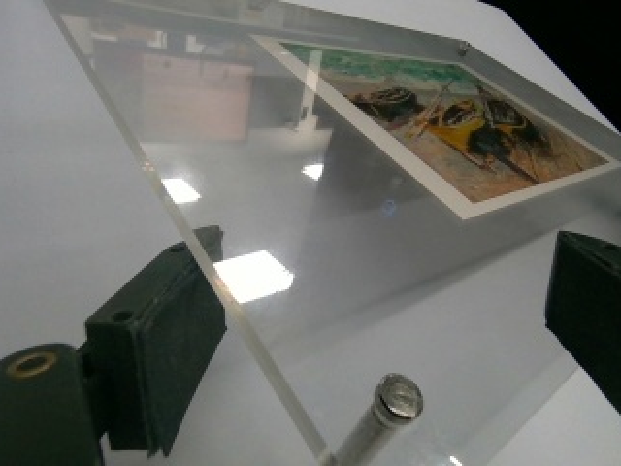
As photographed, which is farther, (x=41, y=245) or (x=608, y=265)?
(x=41, y=245)

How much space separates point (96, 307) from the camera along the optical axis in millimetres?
125

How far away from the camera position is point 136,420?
0.216 ft

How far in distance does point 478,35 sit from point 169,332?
47.2cm

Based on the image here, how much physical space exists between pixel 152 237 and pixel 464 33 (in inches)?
15.62

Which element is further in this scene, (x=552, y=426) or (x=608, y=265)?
(x=552, y=426)

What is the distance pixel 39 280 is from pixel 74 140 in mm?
57

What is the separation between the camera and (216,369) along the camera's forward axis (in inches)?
5.05

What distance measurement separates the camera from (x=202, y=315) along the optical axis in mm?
88

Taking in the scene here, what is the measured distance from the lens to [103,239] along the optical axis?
138mm

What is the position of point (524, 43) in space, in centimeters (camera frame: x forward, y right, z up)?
(50.6, 26.8, 23.7)

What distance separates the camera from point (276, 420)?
0.412ft

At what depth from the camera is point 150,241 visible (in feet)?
0.47

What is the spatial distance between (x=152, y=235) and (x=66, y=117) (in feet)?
0.19

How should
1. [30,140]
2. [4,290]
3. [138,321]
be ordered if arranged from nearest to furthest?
[138,321] → [4,290] → [30,140]

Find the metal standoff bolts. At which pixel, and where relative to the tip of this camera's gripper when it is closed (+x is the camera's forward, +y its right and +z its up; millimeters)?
(392, 402), offset (-56, -6, -15)

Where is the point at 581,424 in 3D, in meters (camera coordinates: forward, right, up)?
(0.171, 0.116, -0.082)

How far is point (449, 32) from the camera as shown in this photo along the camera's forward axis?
40.0cm
